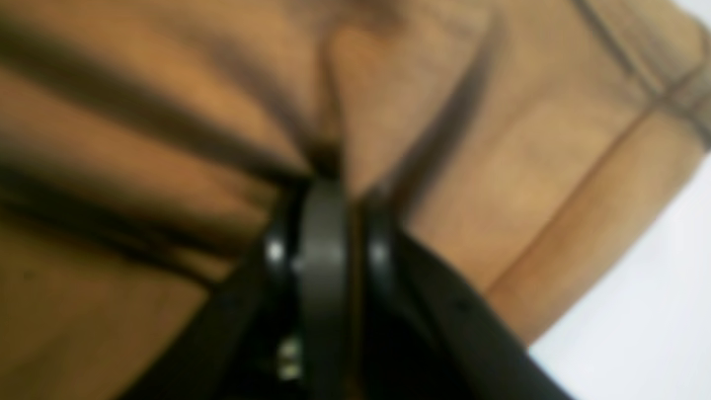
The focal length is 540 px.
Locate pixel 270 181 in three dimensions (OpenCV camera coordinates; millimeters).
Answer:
(-18, -4, 113)

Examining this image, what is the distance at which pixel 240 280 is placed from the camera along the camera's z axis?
0.086 m

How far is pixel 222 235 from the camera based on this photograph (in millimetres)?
110

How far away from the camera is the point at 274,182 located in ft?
0.372

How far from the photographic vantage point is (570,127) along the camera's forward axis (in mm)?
129

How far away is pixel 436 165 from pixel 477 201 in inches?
0.48

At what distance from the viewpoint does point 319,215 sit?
96mm

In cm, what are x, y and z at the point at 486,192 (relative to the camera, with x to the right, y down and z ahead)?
(2.9, -0.1, 12.3)

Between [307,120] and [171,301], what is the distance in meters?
0.047

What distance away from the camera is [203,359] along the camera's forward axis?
0.069 m

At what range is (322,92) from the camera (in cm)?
11.5

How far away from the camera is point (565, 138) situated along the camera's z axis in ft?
0.422

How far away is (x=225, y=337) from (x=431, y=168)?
0.214ft

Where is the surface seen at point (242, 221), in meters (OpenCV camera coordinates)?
(-0.023, 0.005, 0.110)

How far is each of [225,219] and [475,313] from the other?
2.19 inches

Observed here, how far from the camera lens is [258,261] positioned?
0.293 feet
